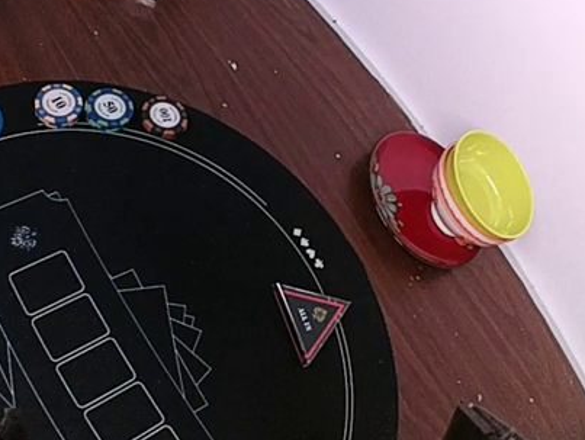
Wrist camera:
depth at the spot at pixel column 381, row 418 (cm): 38.2
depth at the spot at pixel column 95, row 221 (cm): 34.3
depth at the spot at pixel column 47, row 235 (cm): 32.0
